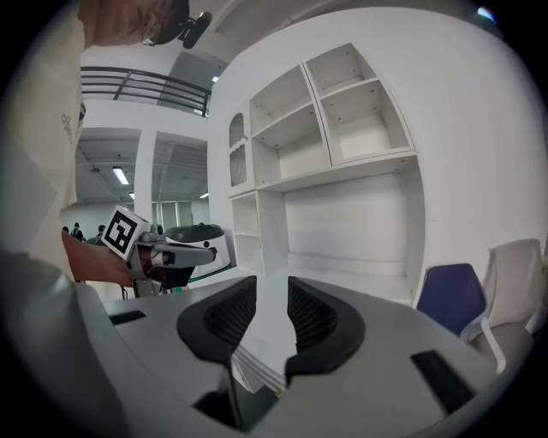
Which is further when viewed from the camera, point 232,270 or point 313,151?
point 232,270

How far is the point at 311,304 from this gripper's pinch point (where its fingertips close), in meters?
0.045

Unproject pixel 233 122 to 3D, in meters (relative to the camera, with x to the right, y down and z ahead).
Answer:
(-0.294, -0.687, 0.816)

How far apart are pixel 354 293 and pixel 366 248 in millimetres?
653

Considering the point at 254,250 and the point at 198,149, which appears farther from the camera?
the point at 198,149

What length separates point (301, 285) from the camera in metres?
0.092

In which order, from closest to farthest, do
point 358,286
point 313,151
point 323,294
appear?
point 323,294 < point 358,286 < point 313,151

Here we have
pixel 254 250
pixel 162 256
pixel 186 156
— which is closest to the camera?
pixel 162 256

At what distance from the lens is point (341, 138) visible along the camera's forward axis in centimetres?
59.0

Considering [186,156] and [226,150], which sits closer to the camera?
[226,150]

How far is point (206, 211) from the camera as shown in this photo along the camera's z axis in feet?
20.828

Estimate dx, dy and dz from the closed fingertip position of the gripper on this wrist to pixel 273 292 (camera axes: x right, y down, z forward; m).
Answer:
(0.010, 0.309, 0.442)

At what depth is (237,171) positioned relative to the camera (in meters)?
0.802

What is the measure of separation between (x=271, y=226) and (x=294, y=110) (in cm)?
62.7

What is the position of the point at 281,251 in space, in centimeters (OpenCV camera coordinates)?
(5.4, 23.5, 82.7)

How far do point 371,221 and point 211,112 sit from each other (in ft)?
8.551

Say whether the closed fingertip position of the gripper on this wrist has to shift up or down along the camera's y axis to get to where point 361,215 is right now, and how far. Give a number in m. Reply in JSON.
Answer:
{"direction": "up", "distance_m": 0.054}

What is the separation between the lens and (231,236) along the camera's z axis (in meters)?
1.382

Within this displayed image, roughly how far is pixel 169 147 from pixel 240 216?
208.4cm

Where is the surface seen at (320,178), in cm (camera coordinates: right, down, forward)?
(21.6, -16.8, 55.4)

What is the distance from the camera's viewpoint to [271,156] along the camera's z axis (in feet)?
2.671

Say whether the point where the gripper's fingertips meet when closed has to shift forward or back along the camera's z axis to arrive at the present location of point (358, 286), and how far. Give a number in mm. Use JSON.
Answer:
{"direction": "forward", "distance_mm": 361}

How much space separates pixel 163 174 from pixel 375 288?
416.1 centimetres

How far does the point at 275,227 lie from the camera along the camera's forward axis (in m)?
0.798

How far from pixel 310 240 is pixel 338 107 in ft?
2.397

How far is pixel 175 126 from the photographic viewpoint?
1.367 meters

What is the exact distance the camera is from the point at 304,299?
84 millimetres
